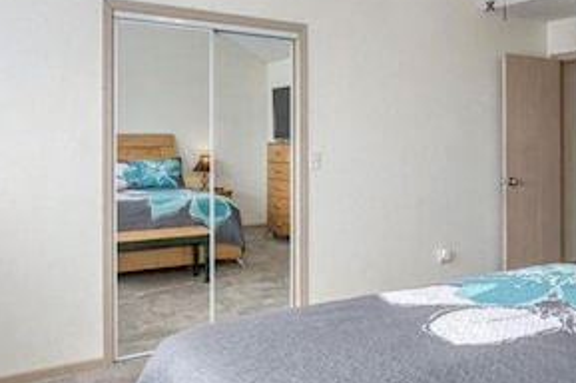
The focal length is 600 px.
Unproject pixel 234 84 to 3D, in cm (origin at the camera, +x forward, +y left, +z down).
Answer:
(391, 33, -70)

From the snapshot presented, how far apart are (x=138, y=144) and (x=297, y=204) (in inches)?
43.9

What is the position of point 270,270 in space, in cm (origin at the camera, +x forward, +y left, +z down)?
(418, 10, 52)

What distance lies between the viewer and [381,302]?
6.38ft

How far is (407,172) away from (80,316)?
2.41m

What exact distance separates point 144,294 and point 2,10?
5.77 ft

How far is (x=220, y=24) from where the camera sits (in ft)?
12.4

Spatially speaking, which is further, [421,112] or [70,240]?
[421,112]

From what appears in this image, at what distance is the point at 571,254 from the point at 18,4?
15.4 feet

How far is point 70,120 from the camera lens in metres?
3.45

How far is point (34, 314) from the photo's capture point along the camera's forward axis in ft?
11.4

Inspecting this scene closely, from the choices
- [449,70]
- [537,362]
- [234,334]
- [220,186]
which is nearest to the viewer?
[537,362]

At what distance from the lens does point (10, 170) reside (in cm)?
334

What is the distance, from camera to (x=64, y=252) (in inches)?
138

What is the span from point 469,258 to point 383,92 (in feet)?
5.15

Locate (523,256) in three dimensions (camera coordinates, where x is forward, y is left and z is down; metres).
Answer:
(4.86, -1.98, 0.54)

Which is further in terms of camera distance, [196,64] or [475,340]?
[196,64]

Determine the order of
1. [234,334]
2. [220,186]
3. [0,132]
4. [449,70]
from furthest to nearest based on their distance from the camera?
1. [449,70]
2. [220,186]
3. [0,132]
4. [234,334]

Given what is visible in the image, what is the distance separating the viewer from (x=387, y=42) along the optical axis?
439 centimetres

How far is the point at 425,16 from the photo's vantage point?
4.53 m

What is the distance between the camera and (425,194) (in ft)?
15.2

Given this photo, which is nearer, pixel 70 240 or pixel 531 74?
pixel 70 240

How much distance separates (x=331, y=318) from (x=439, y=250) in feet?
10.3
